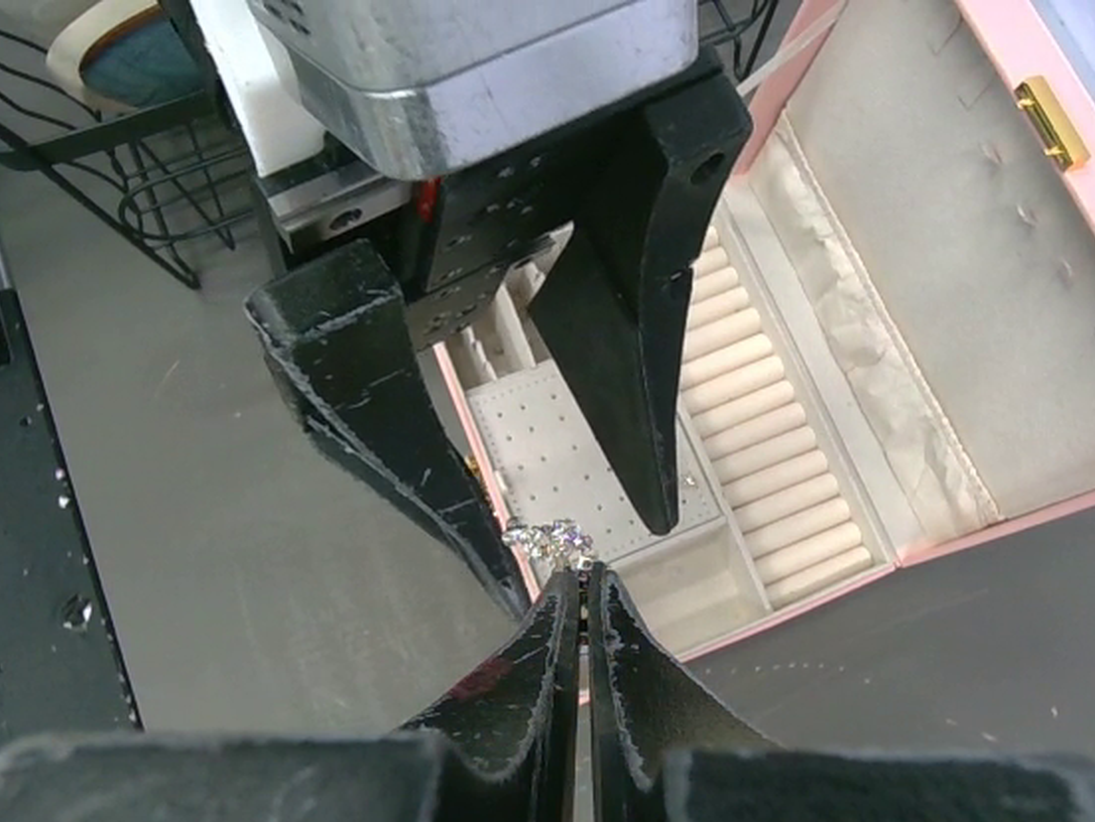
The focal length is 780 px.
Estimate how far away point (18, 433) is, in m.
0.455
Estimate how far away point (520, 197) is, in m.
0.149
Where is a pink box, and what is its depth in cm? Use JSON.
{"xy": [961, 342], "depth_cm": 32.3}
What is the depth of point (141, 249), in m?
0.444
